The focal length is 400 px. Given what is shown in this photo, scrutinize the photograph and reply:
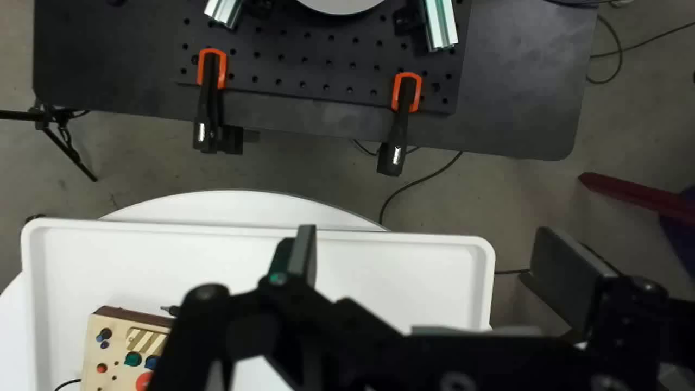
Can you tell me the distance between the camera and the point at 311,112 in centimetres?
47.9

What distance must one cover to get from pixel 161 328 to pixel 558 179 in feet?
4.17

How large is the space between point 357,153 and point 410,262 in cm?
79.6

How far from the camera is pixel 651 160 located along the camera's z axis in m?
1.33

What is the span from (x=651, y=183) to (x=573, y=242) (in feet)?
5.01

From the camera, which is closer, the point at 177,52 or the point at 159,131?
the point at 177,52

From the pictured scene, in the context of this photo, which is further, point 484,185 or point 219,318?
point 484,185

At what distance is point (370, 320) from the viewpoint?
0.09m

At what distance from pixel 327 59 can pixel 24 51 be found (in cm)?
131.5

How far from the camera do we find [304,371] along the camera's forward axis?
0.336 ft

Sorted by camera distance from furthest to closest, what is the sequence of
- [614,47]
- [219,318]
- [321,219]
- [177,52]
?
[614,47] > [321,219] > [177,52] > [219,318]

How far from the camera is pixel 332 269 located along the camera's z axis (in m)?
0.57

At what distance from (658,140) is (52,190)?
204.0 centimetres

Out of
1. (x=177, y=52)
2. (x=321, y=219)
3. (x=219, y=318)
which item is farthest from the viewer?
(x=321, y=219)

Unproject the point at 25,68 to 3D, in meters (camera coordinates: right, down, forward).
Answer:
(-1.025, -0.409, 1.268)

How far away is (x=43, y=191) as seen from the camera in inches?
53.26

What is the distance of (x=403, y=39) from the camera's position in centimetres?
45.6

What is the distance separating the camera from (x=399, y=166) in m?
0.45

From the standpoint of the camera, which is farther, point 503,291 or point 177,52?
point 503,291

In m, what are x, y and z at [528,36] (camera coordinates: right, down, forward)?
(0.212, -0.189, 0.469)

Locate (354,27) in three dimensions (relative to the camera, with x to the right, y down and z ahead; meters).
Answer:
(0.008, -0.194, 0.455)

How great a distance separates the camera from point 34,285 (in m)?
0.56

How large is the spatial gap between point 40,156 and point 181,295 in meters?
1.13
